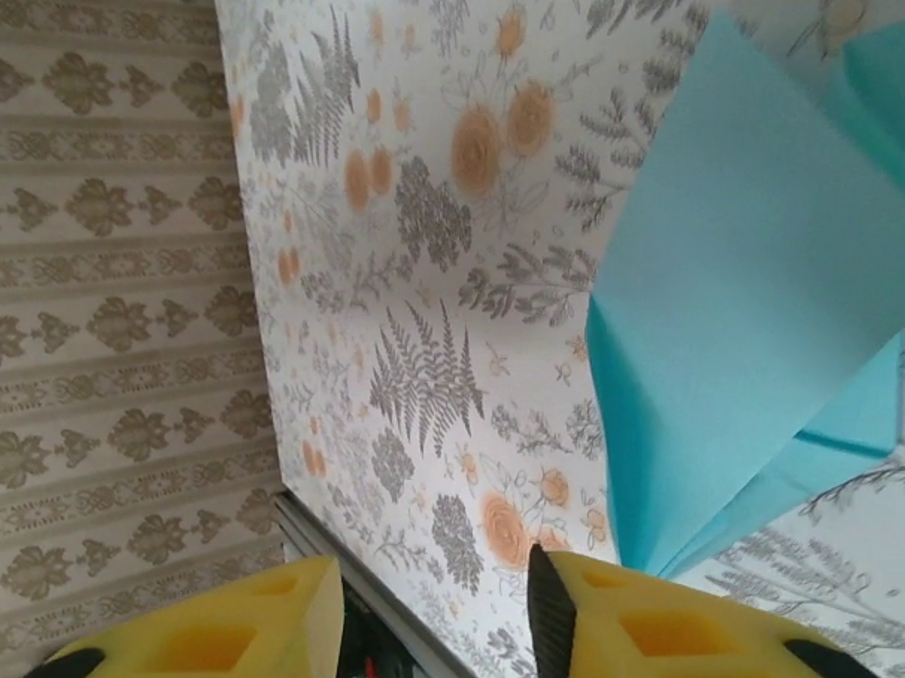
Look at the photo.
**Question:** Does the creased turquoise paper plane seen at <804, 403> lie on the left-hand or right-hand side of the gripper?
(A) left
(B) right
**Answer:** B

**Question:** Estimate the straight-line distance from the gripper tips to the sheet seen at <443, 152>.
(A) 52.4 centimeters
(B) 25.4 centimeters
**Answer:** B

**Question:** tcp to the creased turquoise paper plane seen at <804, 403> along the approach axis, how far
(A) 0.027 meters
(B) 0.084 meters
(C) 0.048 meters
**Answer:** C

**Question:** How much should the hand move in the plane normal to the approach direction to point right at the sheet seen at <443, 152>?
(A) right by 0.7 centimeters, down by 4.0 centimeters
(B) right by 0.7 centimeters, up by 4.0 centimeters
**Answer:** B

